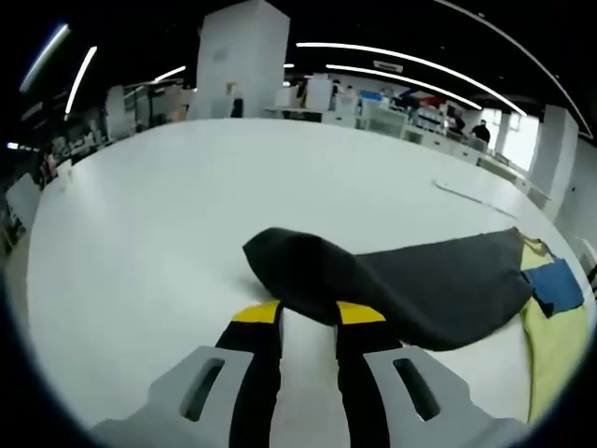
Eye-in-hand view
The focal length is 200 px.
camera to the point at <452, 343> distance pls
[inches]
3.7 in
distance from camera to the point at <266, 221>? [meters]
0.210 m
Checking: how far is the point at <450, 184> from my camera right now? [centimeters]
38.9 cm
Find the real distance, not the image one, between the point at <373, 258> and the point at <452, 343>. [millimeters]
107 mm
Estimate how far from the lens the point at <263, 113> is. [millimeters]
2652 mm
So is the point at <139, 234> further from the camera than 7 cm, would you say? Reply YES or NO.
YES
